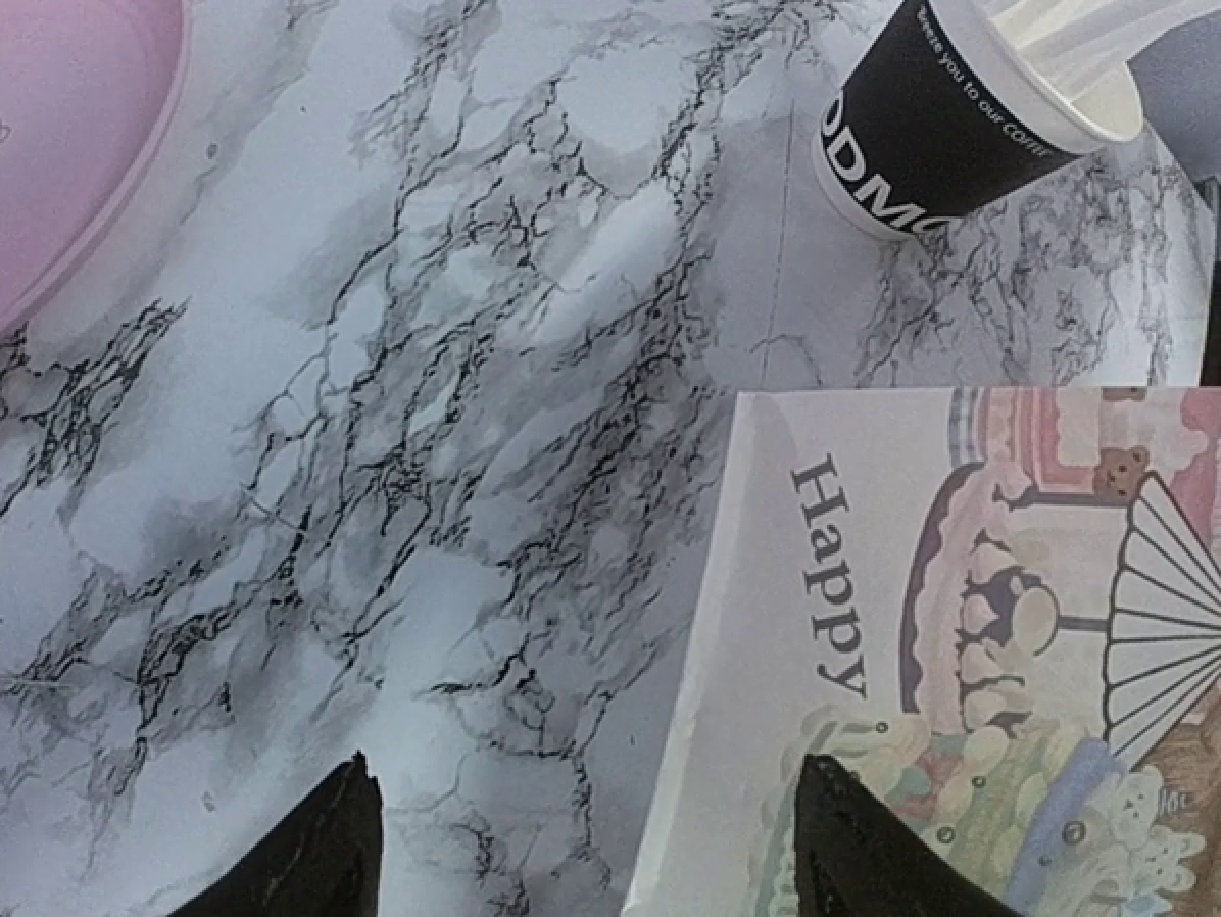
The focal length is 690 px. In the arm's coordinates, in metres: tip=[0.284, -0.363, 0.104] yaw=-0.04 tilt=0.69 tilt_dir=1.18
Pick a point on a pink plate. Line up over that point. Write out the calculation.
Pink plate: pixel (47, 37)
Where the gripper would land: (496, 702)
Error right in the picture ≈ -0.182 m
Error up in the picture ≈ 0.219 m
Picture right, in the arm's axes = (cos(yaw), sin(yaw)) = (cos(-0.04), sin(-0.04)) = (0.999, -0.040)
Picture up, in the arm's axes = (-sin(yaw), cos(yaw)) = (0.040, 0.999)
Move = error right * picture right + error up * picture up = -0.182 * (0.999, -0.040) + 0.219 * (0.040, 0.999) = (-0.173, 0.226) m
Goal = tip + move = (0.284, -0.363) + (-0.173, 0.226) = (0.111, -0.137) m
Distance to move = sqrt((-0.173)^2 + 0.226^2) = 0.285 m
Already lined up (within 0.02 m)? 0.285 >= 0.02, so no
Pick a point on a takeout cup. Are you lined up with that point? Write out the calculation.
Takeout cup: pixel (942, 121)
Where the gripper would land: (496, 702)
Error right in the picture ≈ 0.124 m
Error up in the picture ≈ 0.166 m
Picture right, in the arm's axes = (cos(yaw), sin(yaw)) = (cos(-0.04), sin(-0.04)) = (0.999, -0.040)
Picture up, in the arm's axes = (-sin(yaw), cos(yaw)) = (0.040, 0.999)
Move = error right * picture right + error up * picture up = 0.124 * (0.999, -0.040) + 0.166 * (0.040, 0.999) = (0.131, 0.161) m
Goal = tip + move = (0.284, -0.363) + (0.131, 0.161) = (0.415, -0.202) m
Distance to move = sqrt(0.131^2 + 0.161^2) = 0.208 m
Lined up (within 0.02 m)? 0.208 >= 0.02, so no
